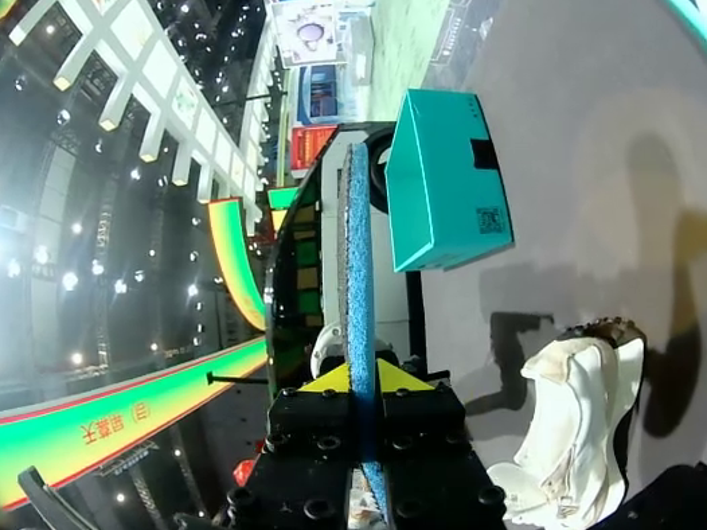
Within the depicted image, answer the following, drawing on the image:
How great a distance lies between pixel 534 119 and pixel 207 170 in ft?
25.51

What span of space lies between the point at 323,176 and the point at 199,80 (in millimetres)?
6394

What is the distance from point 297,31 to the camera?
498.8cm

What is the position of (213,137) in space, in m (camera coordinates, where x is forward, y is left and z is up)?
(6.663, 3.932, 3.480)

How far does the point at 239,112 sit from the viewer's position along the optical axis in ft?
22.49

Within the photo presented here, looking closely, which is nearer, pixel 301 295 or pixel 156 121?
pixel 301 295

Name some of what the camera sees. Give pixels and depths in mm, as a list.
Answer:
- insole [356,272]: 95 mm
- shoe [575,427]: 152 mm

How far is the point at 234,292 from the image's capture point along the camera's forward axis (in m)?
6.88

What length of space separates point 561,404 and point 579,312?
0.420ft

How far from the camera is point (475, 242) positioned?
405mm

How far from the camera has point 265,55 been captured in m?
6.50

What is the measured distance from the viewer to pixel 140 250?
15.983 feet

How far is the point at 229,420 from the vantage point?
234.81 inches

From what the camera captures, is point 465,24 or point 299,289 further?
point 299,289

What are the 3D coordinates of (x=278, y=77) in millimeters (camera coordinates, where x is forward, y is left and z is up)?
(6988, 2298, 5570)

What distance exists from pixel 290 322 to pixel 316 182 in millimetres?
1452

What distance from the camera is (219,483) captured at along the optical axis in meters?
5.30

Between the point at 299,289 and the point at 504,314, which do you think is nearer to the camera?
the point at 504,314
